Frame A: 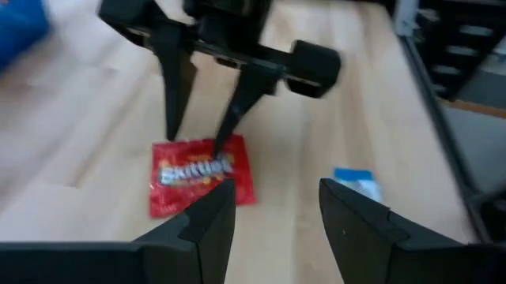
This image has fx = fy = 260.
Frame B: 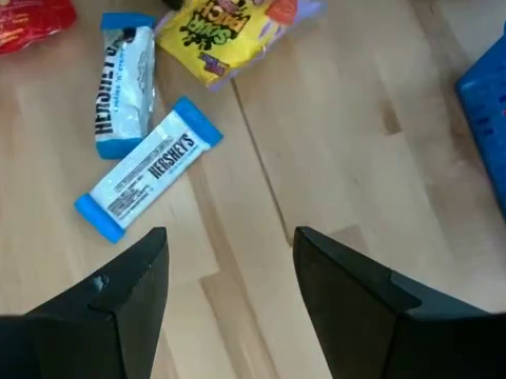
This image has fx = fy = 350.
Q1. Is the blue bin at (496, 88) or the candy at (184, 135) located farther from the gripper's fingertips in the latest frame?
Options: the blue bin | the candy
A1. the blue bin

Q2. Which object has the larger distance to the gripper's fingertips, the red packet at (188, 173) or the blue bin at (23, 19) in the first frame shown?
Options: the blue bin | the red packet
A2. the blue bin

